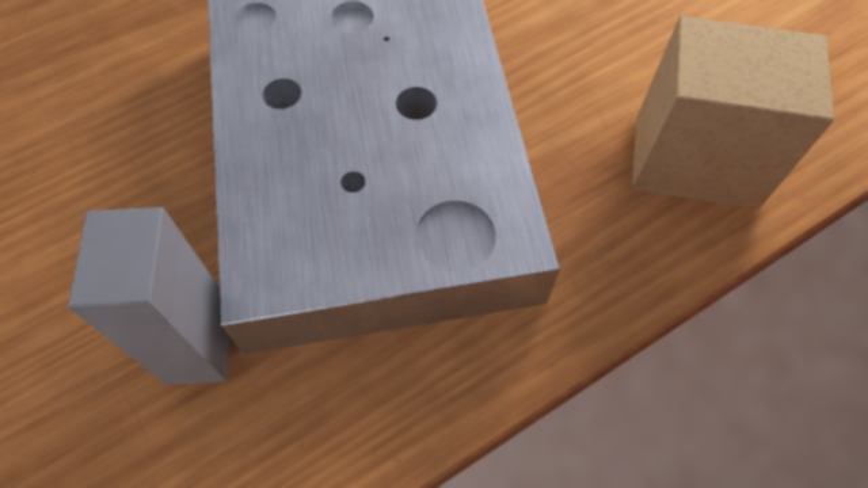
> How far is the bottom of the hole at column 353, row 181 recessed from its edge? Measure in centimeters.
~1.9 cm
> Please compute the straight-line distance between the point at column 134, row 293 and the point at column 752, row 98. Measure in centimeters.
~29.2 cm
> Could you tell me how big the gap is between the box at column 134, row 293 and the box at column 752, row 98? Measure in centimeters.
~24.1 cm
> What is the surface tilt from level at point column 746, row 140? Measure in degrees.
~90 deg
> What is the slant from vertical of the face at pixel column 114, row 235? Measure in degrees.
~90 deg
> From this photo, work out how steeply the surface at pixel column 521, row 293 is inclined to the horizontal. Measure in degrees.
~90 deg
